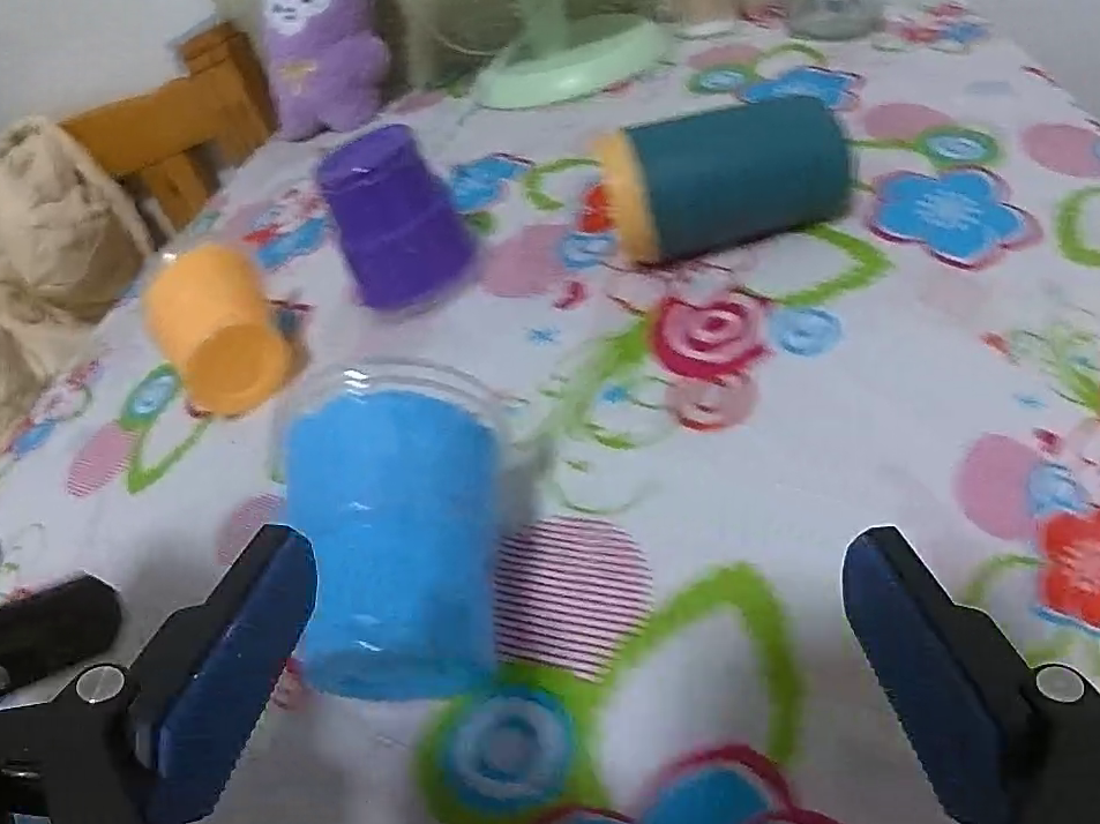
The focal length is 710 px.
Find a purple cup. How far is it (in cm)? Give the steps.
Pixel: (406, 245)
Opposite edges: (356, 137), (432, 299)
Size in pixels = √((432 − 356)² + (299 − 137)²) = 179 px
True size ≈ 8.8 cm
Depth = focal length × true size ÷ size in pixels = 710 × 8.8 ÷ 179 = 34.9 cm
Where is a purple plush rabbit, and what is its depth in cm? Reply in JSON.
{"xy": [323, 58], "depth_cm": 60.4}
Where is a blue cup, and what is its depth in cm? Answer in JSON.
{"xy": [387, 448], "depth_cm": 17.9}
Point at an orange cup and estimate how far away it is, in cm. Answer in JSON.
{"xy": [208, 313], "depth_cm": 30.2}
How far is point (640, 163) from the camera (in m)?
0.29
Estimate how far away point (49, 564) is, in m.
0.28
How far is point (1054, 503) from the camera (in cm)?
17.2
